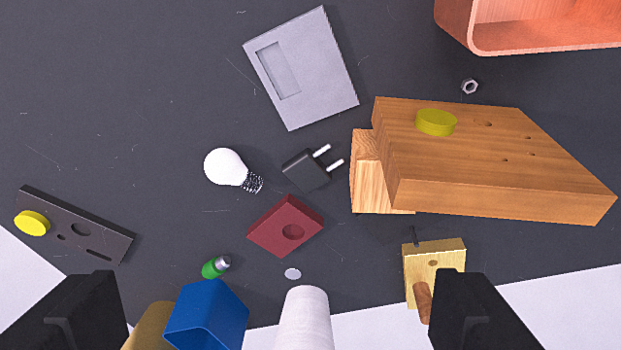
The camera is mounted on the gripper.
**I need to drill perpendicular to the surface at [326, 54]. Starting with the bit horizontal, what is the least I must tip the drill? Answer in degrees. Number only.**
90

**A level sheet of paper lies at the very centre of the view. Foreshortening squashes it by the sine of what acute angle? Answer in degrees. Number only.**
54

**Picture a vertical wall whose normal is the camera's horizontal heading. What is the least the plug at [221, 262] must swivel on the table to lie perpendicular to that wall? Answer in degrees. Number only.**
45

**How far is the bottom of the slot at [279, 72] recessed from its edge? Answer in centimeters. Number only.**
0.3

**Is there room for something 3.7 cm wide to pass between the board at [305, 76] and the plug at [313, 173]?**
no

